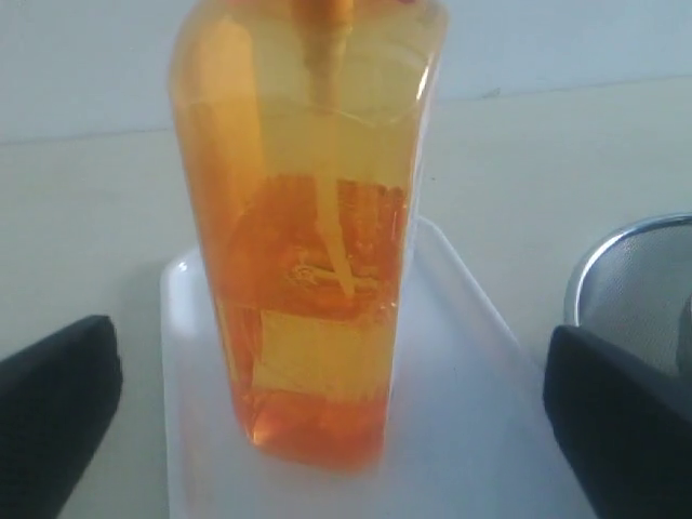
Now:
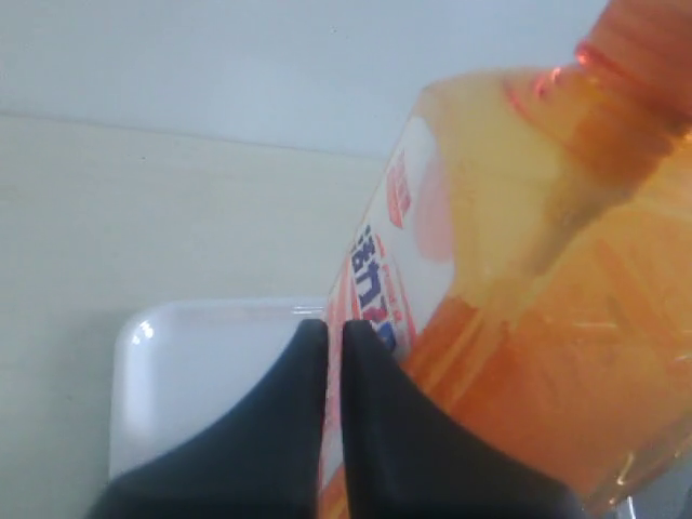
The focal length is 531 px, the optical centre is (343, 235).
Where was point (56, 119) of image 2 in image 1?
[138, 133]
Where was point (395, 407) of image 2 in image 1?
on the gripper
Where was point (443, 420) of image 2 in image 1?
on the gripper
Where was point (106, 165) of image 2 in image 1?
[181, 161]
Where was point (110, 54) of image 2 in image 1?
[166, 68]
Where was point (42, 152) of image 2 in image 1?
[132, 161]
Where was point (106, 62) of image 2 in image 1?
[164, 75]
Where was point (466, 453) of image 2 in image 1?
on the gripper
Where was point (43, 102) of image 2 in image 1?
[125, 120]
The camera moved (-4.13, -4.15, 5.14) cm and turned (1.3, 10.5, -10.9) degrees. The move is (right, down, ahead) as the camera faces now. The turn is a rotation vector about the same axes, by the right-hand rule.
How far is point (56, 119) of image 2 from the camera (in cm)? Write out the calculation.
Same point in image 1: (138, 133)
Lens distortion: small
Corrected for the turn = (138, 133) rotated by (-1.3, -10.5, 10.9) degrees = (43, 87)
Parallax in y = 87 − 119 = -32 px
Pixels from centre = 87 − 235 = -148 px
Depth = (focal length × move down − pixels from centre × move ahead) ÷ parallax = (531 × (-4.15) − (-148) × 5.14) ÷ (-32) = (-2203.65 − (-760.72)) ÷ (-32) = -1442.93 ÷ (-32) = 45.1 cm
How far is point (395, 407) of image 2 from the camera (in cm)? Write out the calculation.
Same point in image 1: it moves with the camera, so can't triangulate
Depth ≈ 7.9 cm
